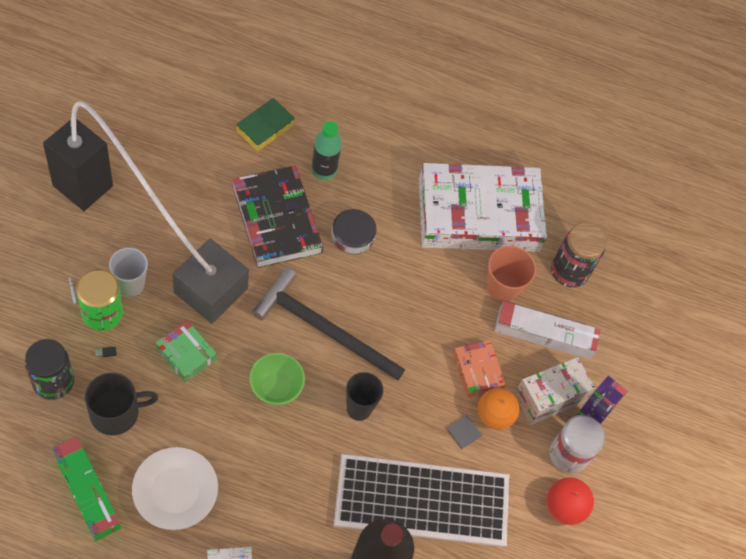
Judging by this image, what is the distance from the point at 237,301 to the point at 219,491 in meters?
0.36

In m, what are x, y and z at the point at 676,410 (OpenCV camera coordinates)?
(0.566, 0.244, 2.291)

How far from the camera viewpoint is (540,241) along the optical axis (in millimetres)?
2373

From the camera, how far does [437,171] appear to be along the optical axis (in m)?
2.40

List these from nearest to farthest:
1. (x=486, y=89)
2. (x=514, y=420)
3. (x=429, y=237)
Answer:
(x=514, y=420) < (x=429, y=237) < (x=486, y=89)

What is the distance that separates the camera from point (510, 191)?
2394 millimetres

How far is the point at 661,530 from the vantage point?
7.159 ft

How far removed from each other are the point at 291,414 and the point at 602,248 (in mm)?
649

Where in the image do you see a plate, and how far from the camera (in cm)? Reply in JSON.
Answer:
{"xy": [175, 488], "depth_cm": 211.2}

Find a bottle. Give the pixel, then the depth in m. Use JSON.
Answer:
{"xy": [384, 541], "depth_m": 1.809}

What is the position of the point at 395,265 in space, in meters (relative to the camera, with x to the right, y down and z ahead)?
(0.043, -0.026, 2.359)

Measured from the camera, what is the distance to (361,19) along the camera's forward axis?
8.582ft

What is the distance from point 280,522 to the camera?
2.11m

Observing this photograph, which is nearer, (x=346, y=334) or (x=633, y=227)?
(x=346, y=334)

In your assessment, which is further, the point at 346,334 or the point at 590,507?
the point at 346,334

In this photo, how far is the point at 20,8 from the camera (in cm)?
252.8

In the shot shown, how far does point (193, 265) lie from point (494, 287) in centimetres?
56.0

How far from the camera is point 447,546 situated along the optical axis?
2125 millimetres

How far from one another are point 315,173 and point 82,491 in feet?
2.52
